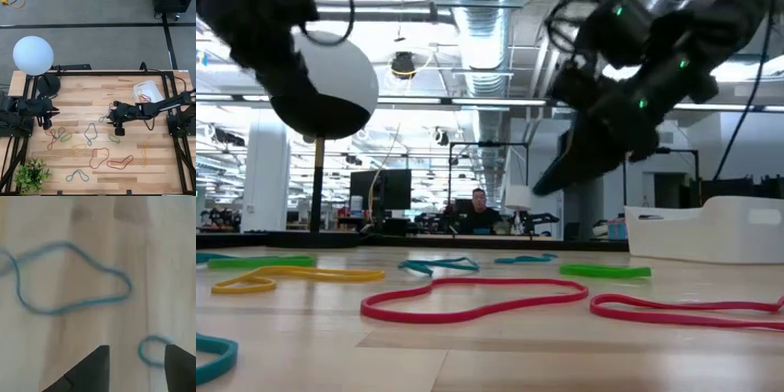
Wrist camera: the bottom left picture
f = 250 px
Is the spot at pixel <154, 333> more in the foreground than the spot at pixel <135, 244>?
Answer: yes
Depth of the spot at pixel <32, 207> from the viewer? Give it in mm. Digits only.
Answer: 267
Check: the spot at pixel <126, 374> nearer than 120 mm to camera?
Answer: no
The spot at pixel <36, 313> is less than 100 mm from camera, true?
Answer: no
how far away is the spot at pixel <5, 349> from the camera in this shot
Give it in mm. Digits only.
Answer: 187
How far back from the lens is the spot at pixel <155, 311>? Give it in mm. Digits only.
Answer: 209
